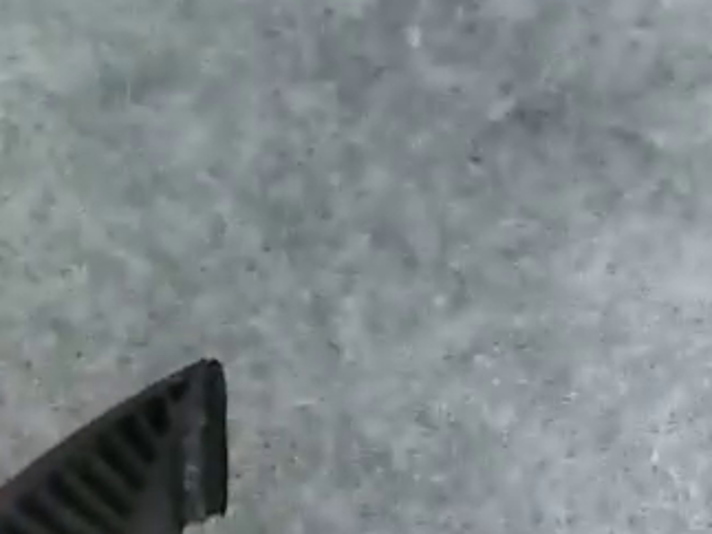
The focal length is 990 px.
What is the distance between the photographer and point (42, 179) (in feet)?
0.507

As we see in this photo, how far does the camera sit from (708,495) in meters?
0.170

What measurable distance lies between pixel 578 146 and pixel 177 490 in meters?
0.087

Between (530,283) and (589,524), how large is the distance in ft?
0.135

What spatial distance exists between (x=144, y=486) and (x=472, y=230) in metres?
0.076

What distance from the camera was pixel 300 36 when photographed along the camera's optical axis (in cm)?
15.7

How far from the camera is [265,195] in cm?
15.8

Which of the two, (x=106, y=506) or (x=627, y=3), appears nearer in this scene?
(x=106, y=506)

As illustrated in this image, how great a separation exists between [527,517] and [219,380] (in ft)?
0.220

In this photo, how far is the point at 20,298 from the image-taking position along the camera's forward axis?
155 mm

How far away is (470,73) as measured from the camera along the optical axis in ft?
0.528

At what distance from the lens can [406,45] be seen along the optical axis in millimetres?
159

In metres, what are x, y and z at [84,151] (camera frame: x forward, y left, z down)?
(0.155, 0.043, -0.018)

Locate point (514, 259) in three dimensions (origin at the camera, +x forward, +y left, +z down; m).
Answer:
(0.164, -0.026, -0.001)

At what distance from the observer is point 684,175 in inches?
6.52

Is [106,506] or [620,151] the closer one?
[106,506]

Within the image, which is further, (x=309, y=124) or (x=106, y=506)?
(x=309, y=124)

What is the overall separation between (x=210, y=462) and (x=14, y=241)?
5.7cm

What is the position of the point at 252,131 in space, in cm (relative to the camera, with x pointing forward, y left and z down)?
(15.8, 1.7, -2.2)

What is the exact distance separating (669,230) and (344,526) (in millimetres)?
72

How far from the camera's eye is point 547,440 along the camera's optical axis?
167 millimetres
